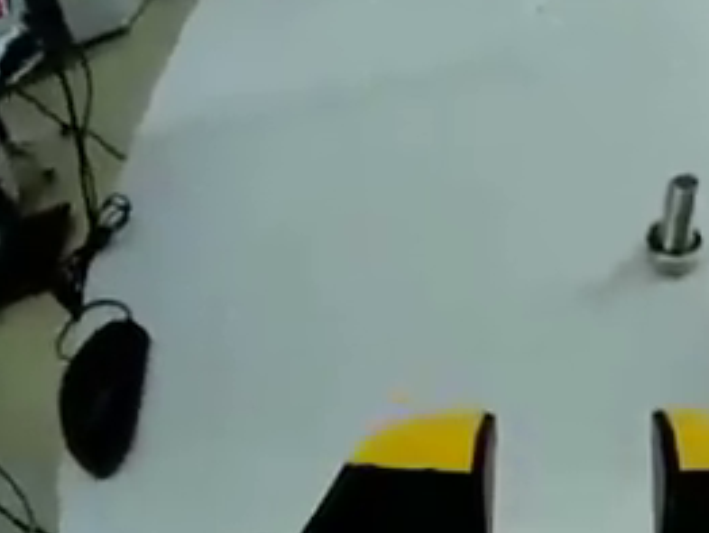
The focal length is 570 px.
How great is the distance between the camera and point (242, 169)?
19.82 inches

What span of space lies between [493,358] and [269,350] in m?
0.143

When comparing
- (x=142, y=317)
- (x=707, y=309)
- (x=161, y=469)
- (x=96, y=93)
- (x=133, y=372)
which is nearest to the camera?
(x=707, y=309)

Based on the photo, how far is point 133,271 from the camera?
0.456 m

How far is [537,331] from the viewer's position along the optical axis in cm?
31.9

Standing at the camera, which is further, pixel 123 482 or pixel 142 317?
pixel 142 317

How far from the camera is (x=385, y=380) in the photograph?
33.0 cm

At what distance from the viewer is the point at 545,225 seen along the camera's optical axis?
0.367 meters

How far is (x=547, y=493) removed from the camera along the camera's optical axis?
0.258 meters

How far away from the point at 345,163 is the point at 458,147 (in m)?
0.095

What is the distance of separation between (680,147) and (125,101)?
266.0cm

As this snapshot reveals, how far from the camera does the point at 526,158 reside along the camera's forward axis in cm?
41.5

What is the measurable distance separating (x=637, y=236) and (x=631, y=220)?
0.015 meters

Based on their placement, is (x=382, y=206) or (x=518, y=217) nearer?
(x=518, y=217)

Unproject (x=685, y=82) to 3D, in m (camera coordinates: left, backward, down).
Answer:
(-0.286, -0.422, -0.160)

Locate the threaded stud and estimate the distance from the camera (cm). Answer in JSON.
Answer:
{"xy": [677, 223], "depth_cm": 28.6}

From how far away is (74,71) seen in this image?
9.360 ft

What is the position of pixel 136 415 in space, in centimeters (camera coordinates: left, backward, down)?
(15.3, -36.2, 10.2)

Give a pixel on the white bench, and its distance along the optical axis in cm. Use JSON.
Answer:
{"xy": [447, 96], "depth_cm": 49.6}
